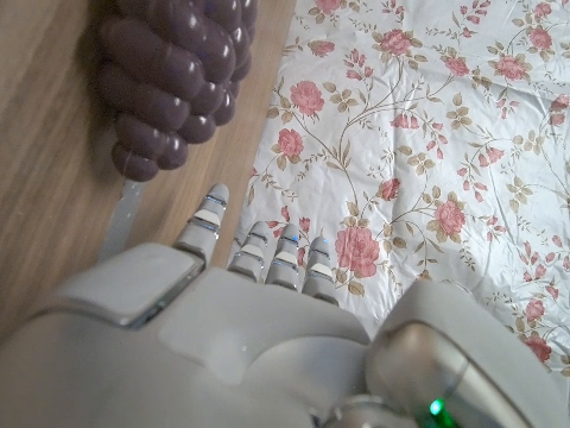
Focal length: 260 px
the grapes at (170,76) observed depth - 12 centimeters
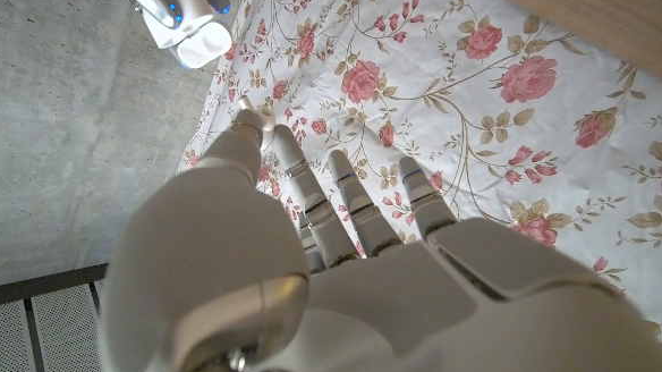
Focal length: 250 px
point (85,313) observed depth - 98 centimeters
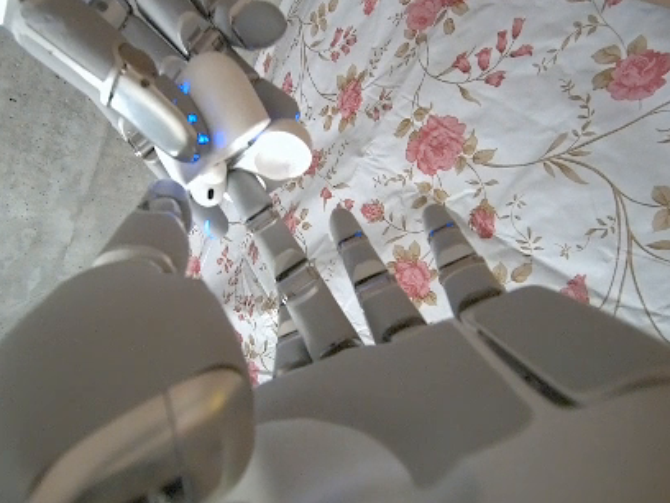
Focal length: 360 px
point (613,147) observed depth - 42 centimeters
